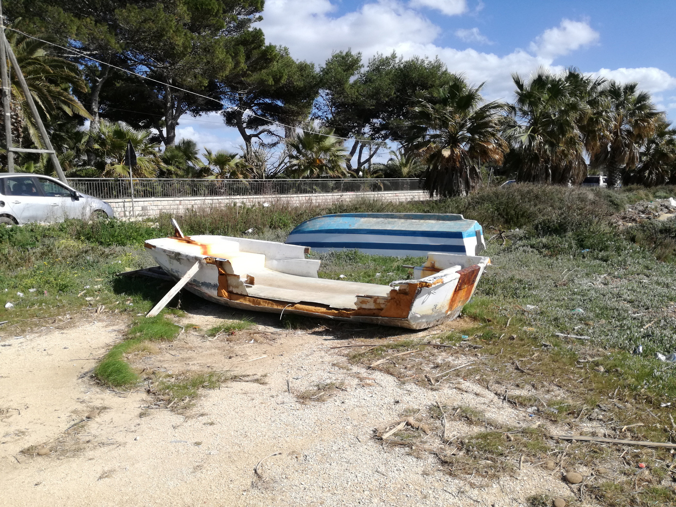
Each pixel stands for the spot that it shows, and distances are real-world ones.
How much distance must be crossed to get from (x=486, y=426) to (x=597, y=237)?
24.9ft

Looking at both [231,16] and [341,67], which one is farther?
[341,67]

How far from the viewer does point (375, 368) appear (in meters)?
4.60

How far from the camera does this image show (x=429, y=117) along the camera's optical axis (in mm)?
16781

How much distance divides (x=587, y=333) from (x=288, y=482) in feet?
12.3

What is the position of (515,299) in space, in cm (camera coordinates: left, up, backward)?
(-229, -60, -665)

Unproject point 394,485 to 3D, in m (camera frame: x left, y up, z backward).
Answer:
(-0.32, -1.30, -2.89)

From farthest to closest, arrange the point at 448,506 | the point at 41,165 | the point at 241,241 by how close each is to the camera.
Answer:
the point at 41,165 > the point at 241,241 > the point at 448,506

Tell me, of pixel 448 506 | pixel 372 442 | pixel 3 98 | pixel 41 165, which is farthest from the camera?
pixel 41 165

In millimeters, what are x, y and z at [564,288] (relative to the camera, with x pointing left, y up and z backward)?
(-3093, -478, -7047)

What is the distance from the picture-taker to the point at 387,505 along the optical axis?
107 inches

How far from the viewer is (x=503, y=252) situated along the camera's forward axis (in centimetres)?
1011

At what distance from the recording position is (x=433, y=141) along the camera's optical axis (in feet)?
55.8

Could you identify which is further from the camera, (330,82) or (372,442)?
(330,82)

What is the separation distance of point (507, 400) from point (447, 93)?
15.1m

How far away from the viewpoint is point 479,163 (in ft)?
64.8

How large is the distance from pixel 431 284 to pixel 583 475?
2.31 meters

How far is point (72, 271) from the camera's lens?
7.82 metres

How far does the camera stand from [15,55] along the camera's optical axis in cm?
1777

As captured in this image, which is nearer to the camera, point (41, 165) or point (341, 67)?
point (41, 165)

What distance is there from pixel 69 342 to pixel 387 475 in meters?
4.00

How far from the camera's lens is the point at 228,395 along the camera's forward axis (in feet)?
13.5

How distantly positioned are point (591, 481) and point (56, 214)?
11.4 meters
